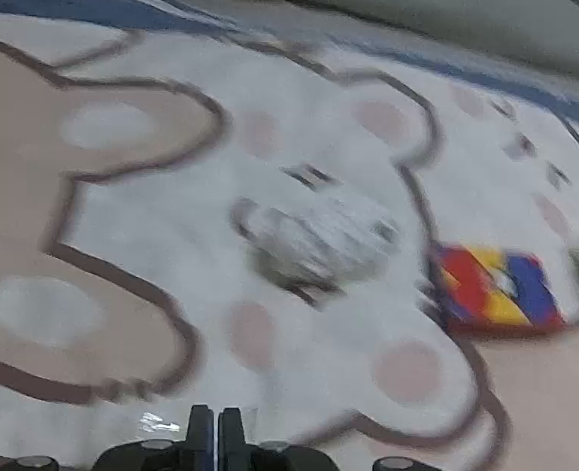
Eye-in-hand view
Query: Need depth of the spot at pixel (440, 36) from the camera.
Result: ~65.8 cm
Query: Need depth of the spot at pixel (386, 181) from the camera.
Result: ~42.5 cm
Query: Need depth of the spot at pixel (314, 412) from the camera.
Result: ~28.4 cm
